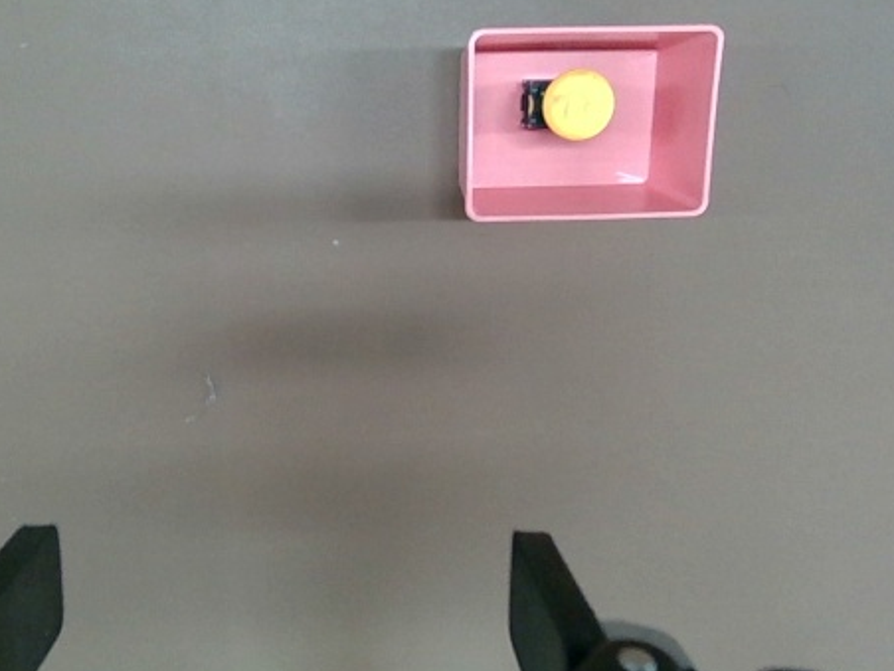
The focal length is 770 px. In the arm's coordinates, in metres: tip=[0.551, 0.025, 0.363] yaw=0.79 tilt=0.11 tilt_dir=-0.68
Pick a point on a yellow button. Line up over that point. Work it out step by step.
Yellow button: pixel (578, 99)
Where the gripper would land: (315, 239)
Offset right in the image ≈ 0.147 m
Offset up in the image ≈ 0.092 m
Image right, in the arm's axes = (cos(yaw), sin(yaw)) = (cos(0.79), sin(0.79)) = (0.704, 0.710)
Image up, in the arm's axes = (-sin(yaw), cos(yaw)) = (-0.710, 0.704)
Move = offset right · image right + offset up · image up = 0.147 · (0.704, 0.710) + 0.092 · (-0.710, 0.704) = (0.038, 0.169) m
New position = tip + move = (0.551, 0.025) + (0.038, 0.169) = (0.589, 0.194) m
Length of the move = √(0.038² + 0.169²) = 0.173 m
Lined up before moving (within 0.02 m)? 0.173 ≥ 0.02, so no
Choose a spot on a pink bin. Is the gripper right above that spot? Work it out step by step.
Pink bin: pixel (647, 165)
Where the gripper would land: (315, 239)
Offset right in the image ≈ 0.224 m
Offset up in the image ≈ 0.048 m
Image right, in the arm's axes = (cos(yaw), sin(yaw)) = (cos(0.79), sin(0.79)) = (0.704, 0.710)
Image up, in the arm's axes = (-sin(yaw), cos(yaw)) = (-0.710, 0.704)
Move = offset right · image right + offset up · image up = 0.224 · (0.704, 0.710) + 0.048 · (-0.710, 0.704) = (0.124, 0.193) m
New position = tip + move = (0.551, 0.025) + (0.124, 0.193) = (0.675, 0.218) m
Length of the move = √(0.124² + 0.193²) = 0.229 m
Lined up (within 0.02 m)? 0.229 ≥ 0.02, so no
